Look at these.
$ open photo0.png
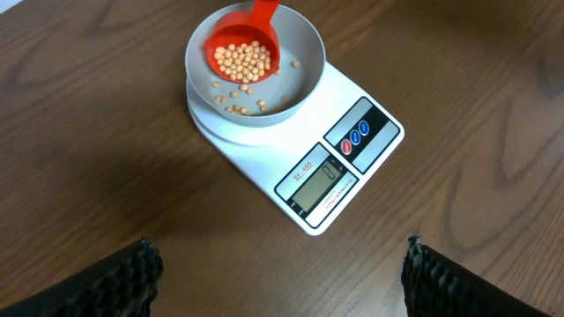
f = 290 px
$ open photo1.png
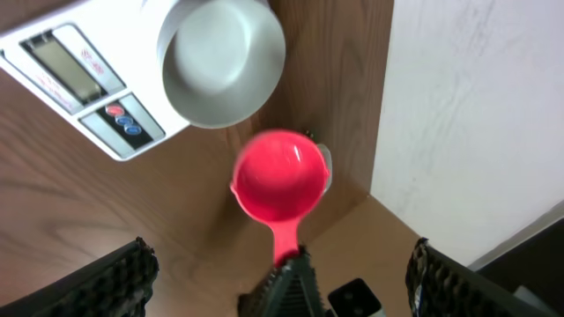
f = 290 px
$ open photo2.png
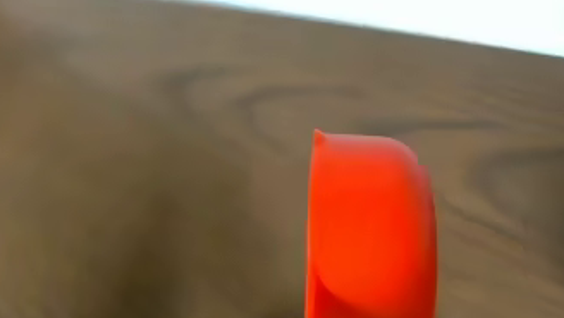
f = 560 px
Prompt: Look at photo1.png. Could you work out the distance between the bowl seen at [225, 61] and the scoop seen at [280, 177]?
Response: 6.0 inches

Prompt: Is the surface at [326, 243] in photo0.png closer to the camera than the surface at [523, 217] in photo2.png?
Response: yes

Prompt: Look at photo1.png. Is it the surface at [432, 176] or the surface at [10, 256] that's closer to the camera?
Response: the surface at [10, 256]

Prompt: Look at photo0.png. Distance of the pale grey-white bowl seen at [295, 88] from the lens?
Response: 11.1 inches

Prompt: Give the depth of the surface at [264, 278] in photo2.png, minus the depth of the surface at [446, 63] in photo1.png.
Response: -3.0 inches

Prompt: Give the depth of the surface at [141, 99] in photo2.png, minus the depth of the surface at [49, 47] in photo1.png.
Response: 12.4 inches

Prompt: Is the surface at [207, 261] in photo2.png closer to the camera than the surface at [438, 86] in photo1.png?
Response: yes

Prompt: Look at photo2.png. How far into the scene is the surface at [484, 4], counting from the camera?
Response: 15.1 inches

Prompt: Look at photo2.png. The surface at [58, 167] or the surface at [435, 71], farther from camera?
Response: the surface at [58, 167]

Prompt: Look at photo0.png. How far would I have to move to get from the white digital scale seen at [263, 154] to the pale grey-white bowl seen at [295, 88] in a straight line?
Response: 2.8 inches

